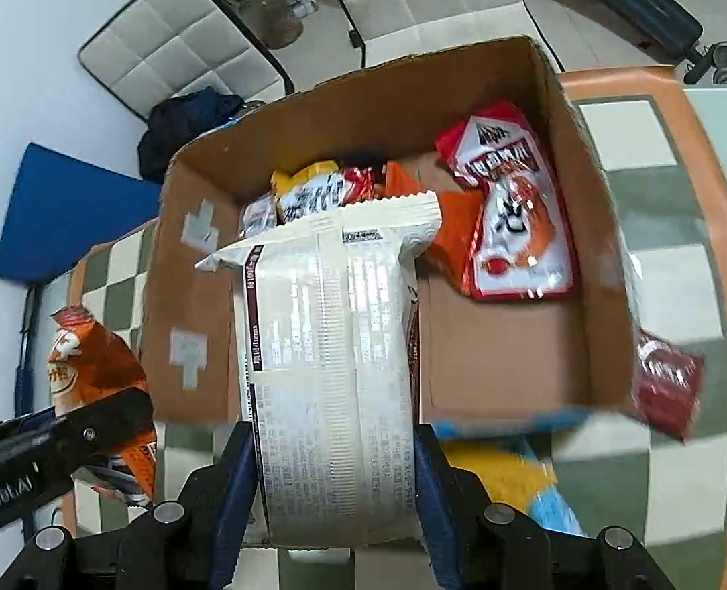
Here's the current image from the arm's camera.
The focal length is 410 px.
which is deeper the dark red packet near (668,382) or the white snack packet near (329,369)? The dark red packet.
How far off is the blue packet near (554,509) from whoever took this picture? 236 millimeters.
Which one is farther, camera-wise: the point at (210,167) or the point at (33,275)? The point at (33,275).
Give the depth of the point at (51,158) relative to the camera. 653 millimeters.
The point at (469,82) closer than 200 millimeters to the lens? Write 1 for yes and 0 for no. 0
